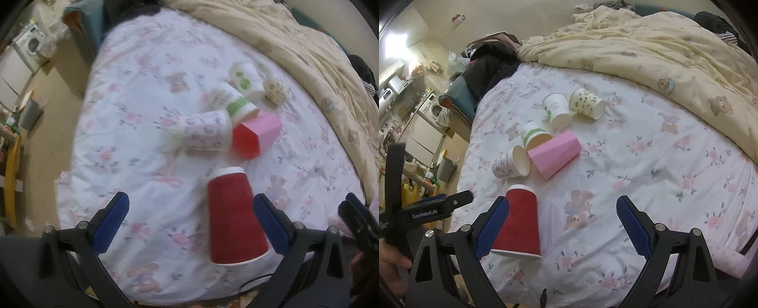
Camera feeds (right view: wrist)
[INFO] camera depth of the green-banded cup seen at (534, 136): 11.3 inches
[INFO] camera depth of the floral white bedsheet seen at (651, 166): 9.0 inches
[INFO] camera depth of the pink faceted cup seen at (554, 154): 10.6 inches
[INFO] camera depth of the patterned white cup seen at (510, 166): 11.1 inches
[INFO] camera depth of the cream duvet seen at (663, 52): 12.0 inches
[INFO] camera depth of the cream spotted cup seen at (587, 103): 12.3 inches
